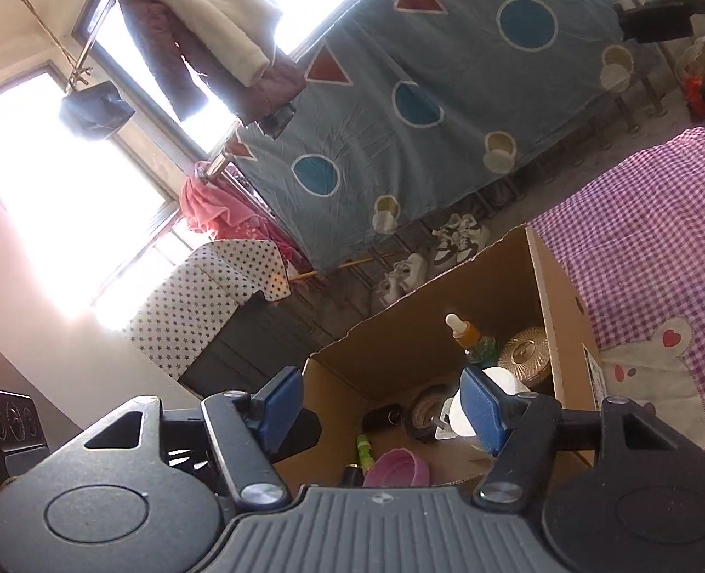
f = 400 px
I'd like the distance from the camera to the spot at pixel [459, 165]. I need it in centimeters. 149.8 centimeters, roughly.
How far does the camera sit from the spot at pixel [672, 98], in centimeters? It's 107.0 centimeters away.
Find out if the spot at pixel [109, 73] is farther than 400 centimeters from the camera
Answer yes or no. No
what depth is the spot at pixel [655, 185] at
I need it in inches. 13.6 inches or so.
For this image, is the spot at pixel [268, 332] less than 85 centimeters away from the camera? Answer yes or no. No
